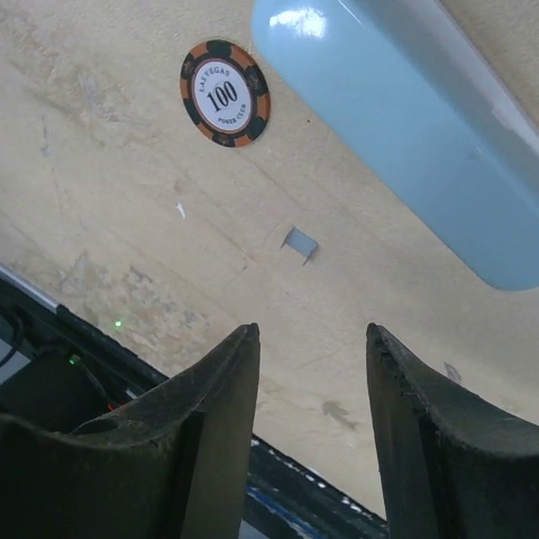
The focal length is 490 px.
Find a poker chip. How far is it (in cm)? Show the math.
Location: (224, 90)
Opposite edges: (200, 44), (249, 142)
Size in the image = √((249 - 200)² + (142 - 44)²) = 110 px
True size ≈ 3.9 cm
Depth = focal length · true size / size in the image = 490 · 3.9 / 110 = 17.4 cm
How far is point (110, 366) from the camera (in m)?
0.340
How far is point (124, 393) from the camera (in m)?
0.345
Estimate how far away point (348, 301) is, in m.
0.217
